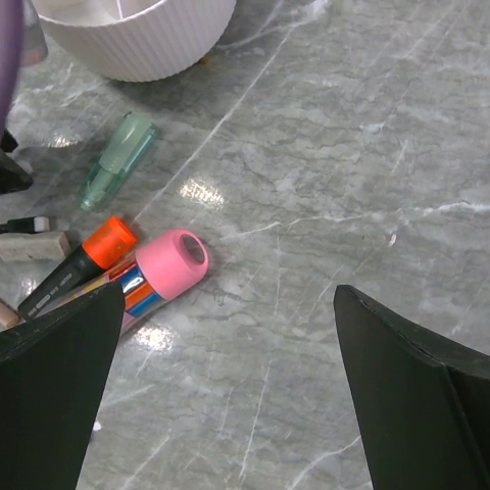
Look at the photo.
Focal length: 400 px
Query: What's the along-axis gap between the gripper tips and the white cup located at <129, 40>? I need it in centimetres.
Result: 15.9 cm
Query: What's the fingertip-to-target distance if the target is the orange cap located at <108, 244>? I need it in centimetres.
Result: 17.5 cm
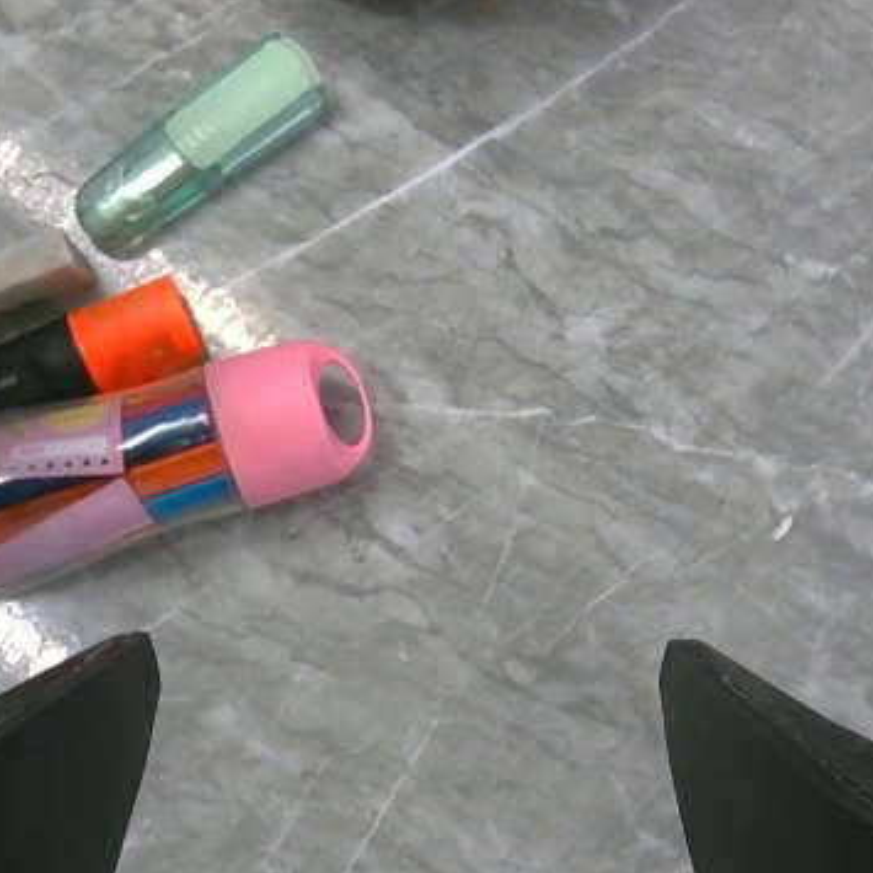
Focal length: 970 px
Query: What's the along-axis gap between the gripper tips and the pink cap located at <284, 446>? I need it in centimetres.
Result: 10.3 cm
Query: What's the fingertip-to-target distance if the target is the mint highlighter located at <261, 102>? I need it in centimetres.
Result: 21.1 cm
